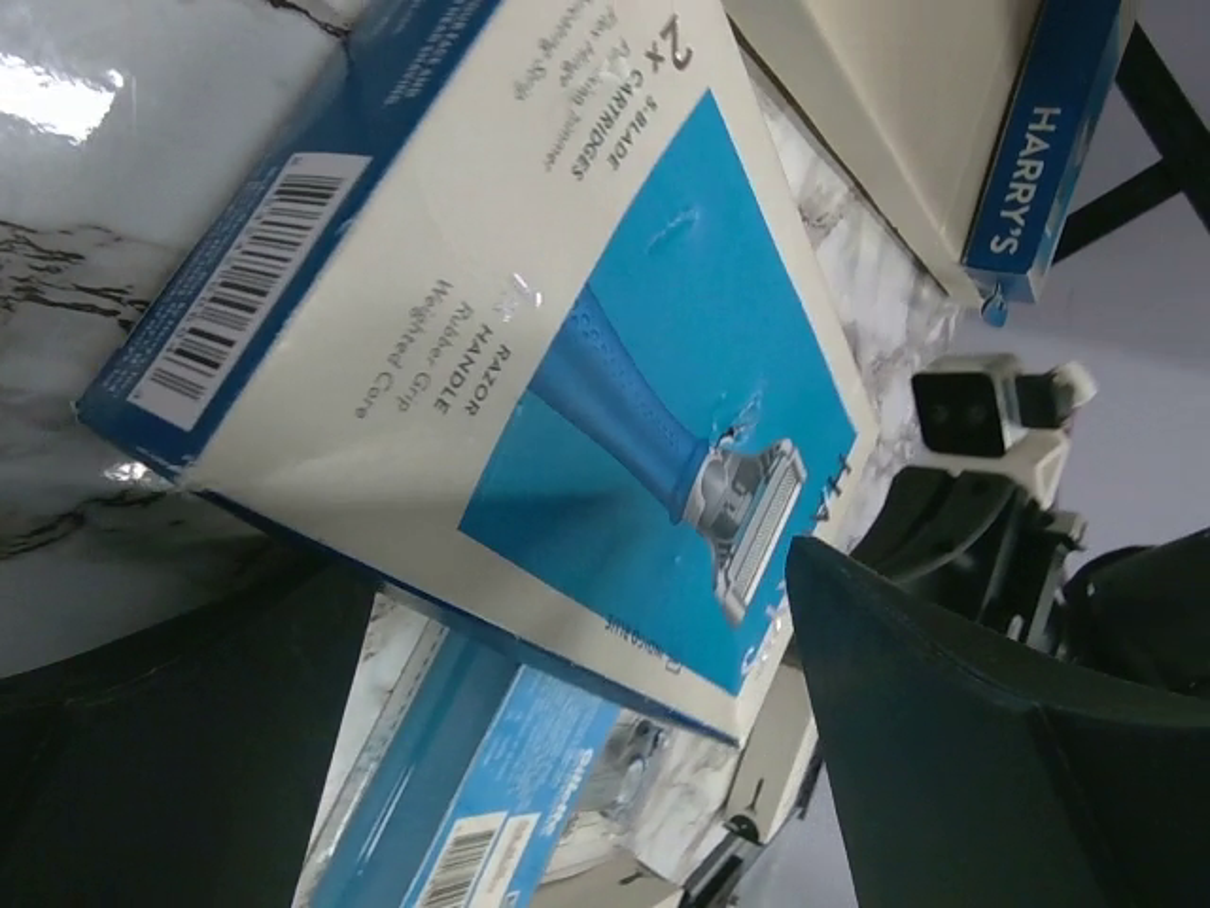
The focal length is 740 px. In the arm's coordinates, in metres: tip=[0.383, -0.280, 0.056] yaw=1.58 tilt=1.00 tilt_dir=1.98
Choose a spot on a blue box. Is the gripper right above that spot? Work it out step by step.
Blue box: pixel (1082, 36)
Going straight down, the gripper lands at: (578, 556)
Error right in the image ≈ 0.396 m
Error up in the image ≈ 0.084 m
Image right, in the arm's axes = (cos(yaw), sin(yaw)) = (cos(1.58), sin(1.58)) = (-0.009, 1.000)
Image up, in the arm's axes = (-sin(yaw), cos(yaw)) = (-1.000, -0.009)
Move = error right × image right + error up × image up = 0.396 × (-0.009, 1.000) + 0.084 × (-1.000, -0.009) = (-0.088, 0.395) m
New position = tip + move = (0.383, -0.280) + (-0.088, 0.395) = (0.295, 0.115) m
Distance to move = √((-0.088)² + 0.395²) = 0.405 m
Lined up (within 0.02 m)? 0.405 ≥ 0.02, so no
